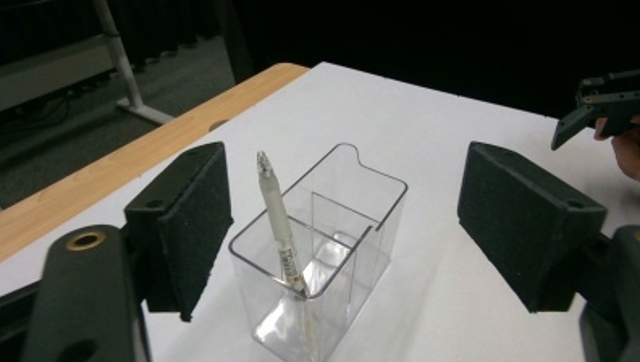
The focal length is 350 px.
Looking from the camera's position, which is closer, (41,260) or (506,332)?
(506,332)

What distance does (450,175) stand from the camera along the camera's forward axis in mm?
407

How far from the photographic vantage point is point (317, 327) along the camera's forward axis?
0.20 metres

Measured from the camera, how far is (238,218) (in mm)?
352

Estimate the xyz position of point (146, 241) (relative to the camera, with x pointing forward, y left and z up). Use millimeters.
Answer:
(77, 38, -13)

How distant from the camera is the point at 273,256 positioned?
0.23m

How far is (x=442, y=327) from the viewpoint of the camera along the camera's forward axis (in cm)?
26.7

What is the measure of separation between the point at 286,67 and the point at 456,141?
14.60 inches

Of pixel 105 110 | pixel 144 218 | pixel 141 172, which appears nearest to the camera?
pixel 144 218

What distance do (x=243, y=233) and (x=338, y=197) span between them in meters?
0.11

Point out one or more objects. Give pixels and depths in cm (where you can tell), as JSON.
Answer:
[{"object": "clear box", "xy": [357, 222]}, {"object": "pen", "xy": [278, 223], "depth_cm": 21.2}]

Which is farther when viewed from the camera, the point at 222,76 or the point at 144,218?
the point at 222,76

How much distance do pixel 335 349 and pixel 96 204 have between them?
11.19 inches

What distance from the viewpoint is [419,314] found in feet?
0.90

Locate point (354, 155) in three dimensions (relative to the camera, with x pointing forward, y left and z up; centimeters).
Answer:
(27.6, -2.7, 2.0)

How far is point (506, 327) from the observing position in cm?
26.8

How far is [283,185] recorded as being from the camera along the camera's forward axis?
1.283 feet

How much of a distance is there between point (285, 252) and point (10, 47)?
2.12m
